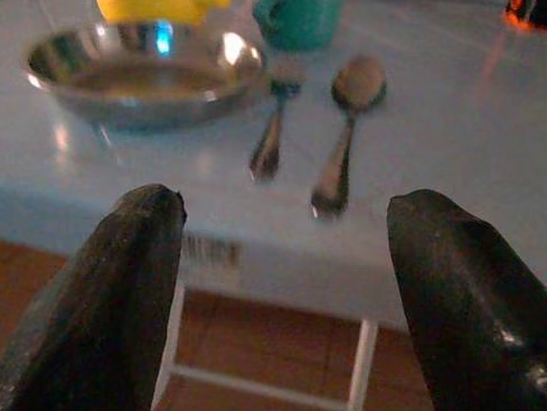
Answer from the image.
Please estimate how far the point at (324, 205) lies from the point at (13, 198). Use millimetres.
144
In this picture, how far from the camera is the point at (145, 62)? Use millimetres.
331
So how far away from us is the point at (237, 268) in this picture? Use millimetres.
203
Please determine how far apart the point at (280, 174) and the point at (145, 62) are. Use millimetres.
168
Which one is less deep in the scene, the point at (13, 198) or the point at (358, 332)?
point at (13, 198)
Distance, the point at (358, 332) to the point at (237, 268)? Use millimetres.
899
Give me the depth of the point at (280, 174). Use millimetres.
227
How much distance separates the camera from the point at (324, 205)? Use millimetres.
209
